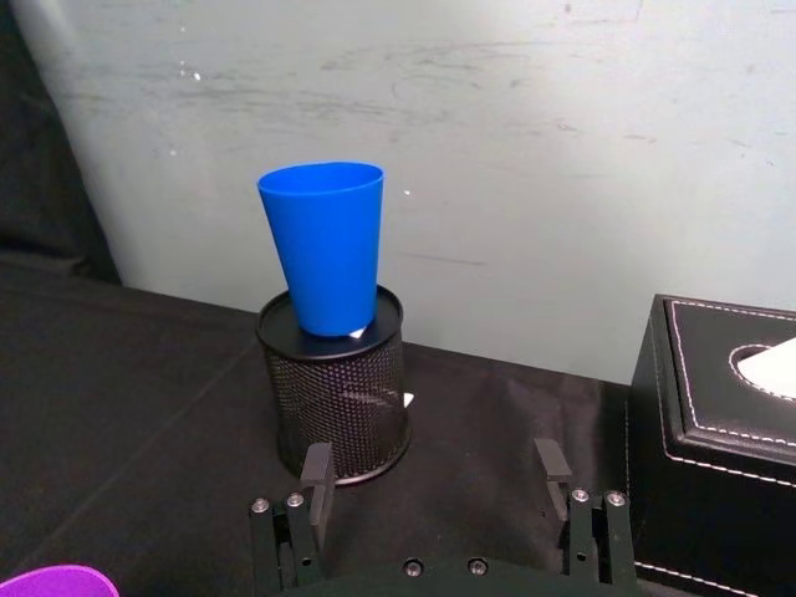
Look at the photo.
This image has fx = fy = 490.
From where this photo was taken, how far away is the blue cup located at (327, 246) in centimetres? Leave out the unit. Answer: 23.4
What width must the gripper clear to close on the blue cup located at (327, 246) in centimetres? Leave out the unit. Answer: 5.2
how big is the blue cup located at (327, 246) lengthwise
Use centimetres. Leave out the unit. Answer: 9.7
